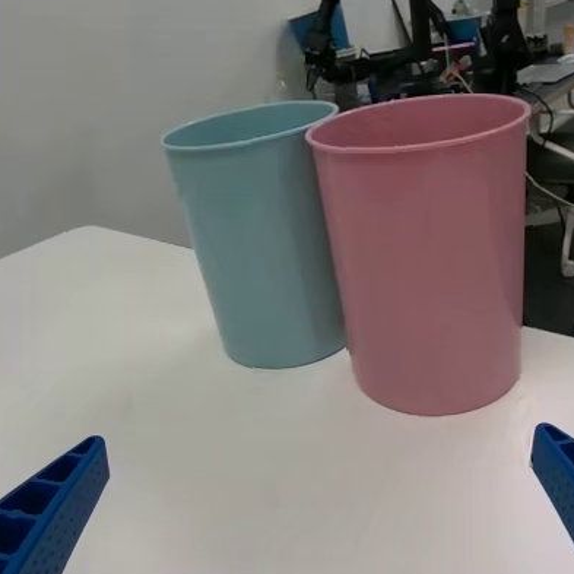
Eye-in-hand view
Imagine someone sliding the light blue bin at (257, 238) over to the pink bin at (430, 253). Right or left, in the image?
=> Right
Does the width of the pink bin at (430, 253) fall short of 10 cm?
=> No
